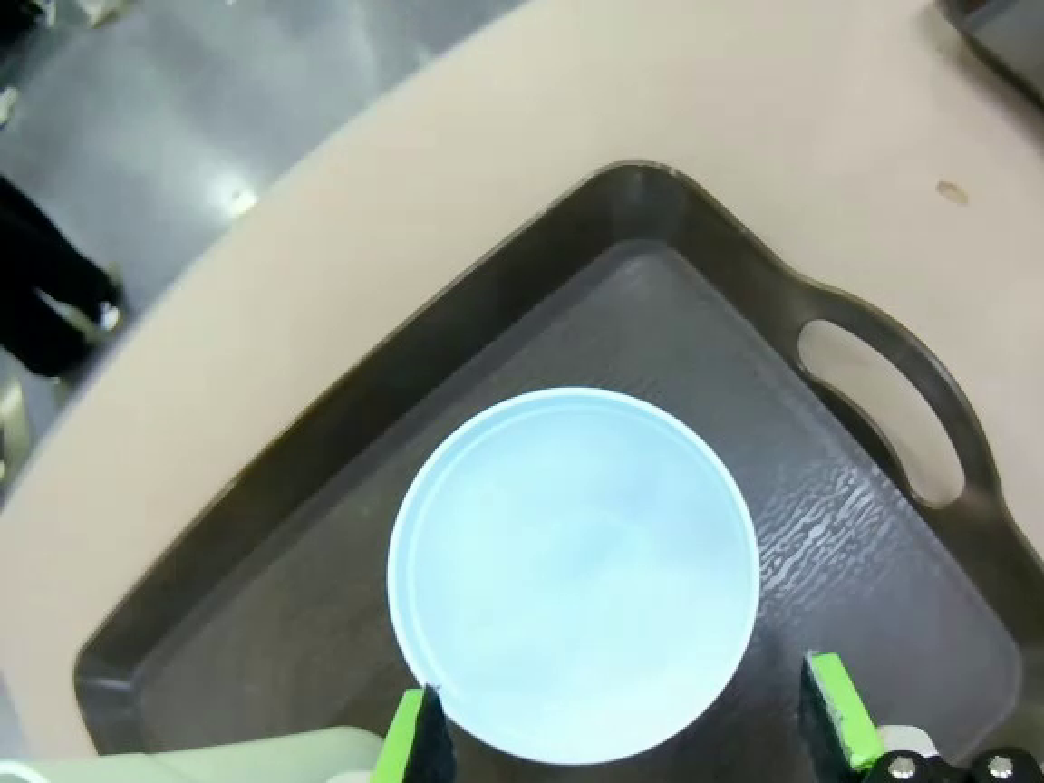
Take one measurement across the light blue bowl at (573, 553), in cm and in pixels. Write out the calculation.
Actual size: about 11.4 cm
Opposite edges: (453, 435), (695, 717)
Size in pixels = sqrt((695 - 453)^2 + (717 - 435)^2) = 372 px
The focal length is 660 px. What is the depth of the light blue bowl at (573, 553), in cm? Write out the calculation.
Depth = focal length * actual size / size in pixels = 660 * 11.4 / 372 = 20.2 cm
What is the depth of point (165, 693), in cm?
27.9
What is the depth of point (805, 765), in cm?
21.9
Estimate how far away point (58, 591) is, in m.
0.309
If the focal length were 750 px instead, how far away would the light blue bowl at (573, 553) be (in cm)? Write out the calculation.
Depth = focal length * actual size / size in pixels = 750 * 11.4 / 372 = 23.0 cm
